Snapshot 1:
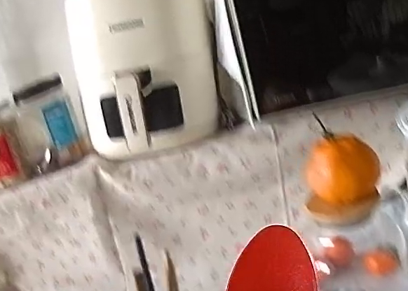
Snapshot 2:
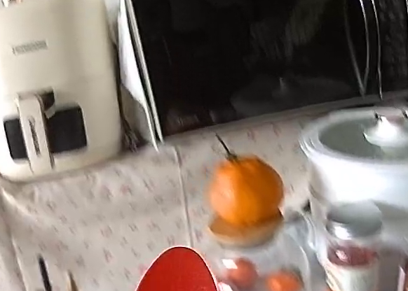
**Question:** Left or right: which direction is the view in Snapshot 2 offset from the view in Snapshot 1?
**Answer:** Right

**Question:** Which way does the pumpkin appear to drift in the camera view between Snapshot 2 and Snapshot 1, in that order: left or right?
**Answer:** Right

